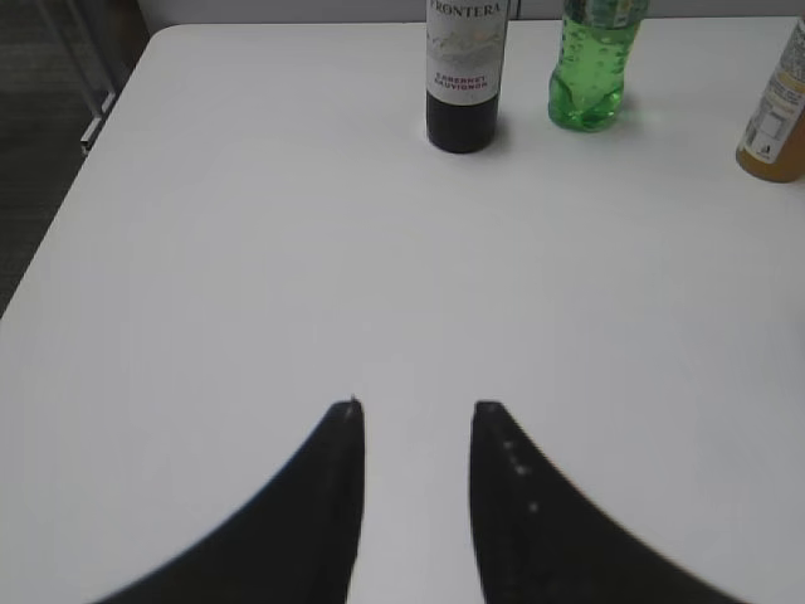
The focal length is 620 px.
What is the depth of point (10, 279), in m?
1.500
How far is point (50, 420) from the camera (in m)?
0.404
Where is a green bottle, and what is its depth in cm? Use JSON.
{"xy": [591, 69], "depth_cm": 53.8}
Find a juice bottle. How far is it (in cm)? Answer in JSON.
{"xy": [779, 106], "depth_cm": 48.2}
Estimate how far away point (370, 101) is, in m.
0.622
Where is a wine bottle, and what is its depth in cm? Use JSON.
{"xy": [464, 69], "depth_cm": 50.1}
